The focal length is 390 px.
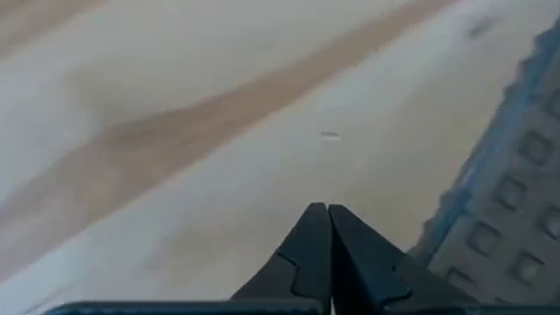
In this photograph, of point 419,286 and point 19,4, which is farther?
point 19,4

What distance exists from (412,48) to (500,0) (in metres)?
0.035

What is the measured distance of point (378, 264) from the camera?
0.229ft

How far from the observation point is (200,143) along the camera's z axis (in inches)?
4.70

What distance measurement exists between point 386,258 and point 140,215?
76 mm

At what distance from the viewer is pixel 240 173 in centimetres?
11.9

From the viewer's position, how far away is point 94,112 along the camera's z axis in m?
0.119

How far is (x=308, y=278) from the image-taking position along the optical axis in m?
0.065

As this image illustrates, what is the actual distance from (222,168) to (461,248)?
76 mm

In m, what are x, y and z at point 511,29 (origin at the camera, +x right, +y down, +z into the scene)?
(0.076, -0.042, 0.124)

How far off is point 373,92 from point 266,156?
3.9cm

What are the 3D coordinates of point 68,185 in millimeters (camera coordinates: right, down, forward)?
(-62, 8, 117)

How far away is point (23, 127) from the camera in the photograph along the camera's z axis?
0.387 feet

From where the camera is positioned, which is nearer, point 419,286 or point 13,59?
point 419,286

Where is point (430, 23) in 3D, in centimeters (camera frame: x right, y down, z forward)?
(4.9, -4.3, 12.4)

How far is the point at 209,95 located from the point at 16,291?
0.079m

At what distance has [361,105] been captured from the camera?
0.121m

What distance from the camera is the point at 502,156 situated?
0.389 feet

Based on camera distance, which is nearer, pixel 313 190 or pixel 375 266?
pixel 375 266

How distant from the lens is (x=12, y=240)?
11.6cm
